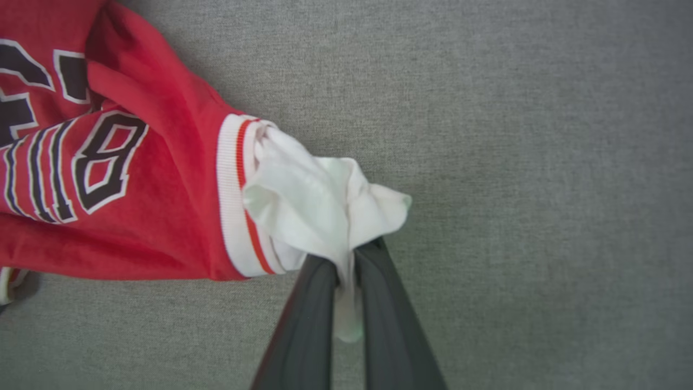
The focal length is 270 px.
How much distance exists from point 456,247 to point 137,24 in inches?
9.17

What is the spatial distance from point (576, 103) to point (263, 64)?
0.185 metres

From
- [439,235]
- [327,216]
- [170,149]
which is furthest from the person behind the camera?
[439,235]

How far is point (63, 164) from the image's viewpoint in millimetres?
126

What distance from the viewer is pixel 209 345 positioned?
0.149 meters

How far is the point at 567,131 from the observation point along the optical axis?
0.469 ft

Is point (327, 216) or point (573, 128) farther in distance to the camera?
point (573, 128)

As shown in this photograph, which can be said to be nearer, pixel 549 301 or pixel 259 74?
pixel 549 301

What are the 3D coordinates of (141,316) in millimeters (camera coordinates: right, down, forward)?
(-123, 76, 155)

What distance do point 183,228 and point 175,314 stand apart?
0.219 ft

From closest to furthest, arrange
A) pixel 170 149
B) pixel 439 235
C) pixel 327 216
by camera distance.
pixel 327 216, pixel 170 149, pixel 439 235

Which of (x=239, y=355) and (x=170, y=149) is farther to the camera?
(x=239, y=355)

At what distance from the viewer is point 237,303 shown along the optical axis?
5.82 inches

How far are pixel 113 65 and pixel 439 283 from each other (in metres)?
0.231

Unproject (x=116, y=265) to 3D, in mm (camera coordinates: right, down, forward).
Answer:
(-121, 39, 135)

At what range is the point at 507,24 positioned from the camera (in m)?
0.155

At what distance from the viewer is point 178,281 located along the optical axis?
15.2 cm

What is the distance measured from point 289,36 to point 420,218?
0.136m

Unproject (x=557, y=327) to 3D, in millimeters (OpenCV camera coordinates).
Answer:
(110, 70, 131)

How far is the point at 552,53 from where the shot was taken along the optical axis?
5.92 inches

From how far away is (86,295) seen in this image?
160 mm

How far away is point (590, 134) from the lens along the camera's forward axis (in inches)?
5.59

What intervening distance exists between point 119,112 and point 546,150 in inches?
9.28
